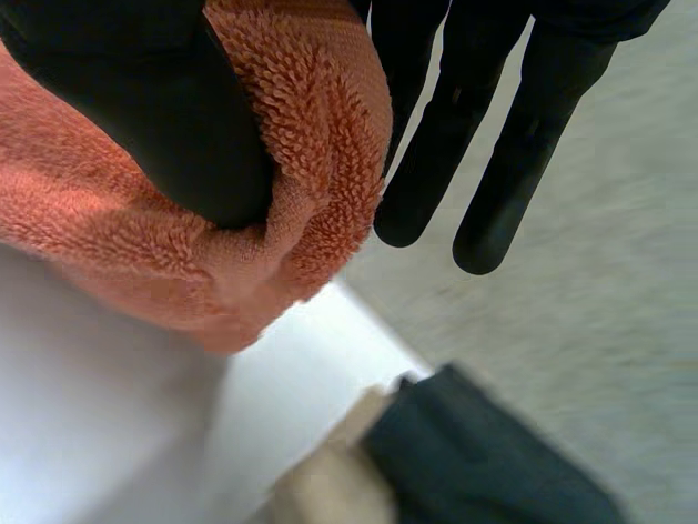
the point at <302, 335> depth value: 54.0 cm.
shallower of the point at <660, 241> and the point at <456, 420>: The point at <456, 420>.
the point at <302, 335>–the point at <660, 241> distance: 46.3 cm.
